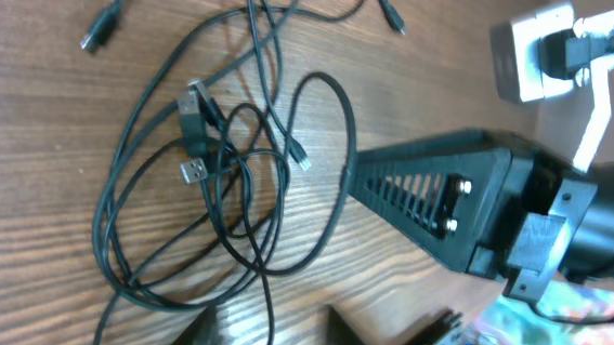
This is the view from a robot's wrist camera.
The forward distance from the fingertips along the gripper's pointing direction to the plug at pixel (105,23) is 5.0 inches.
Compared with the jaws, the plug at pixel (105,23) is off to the left.
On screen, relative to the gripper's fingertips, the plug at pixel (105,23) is higher.
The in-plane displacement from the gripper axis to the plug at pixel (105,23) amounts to 3.4 inches to the left and 2.9 inches up.
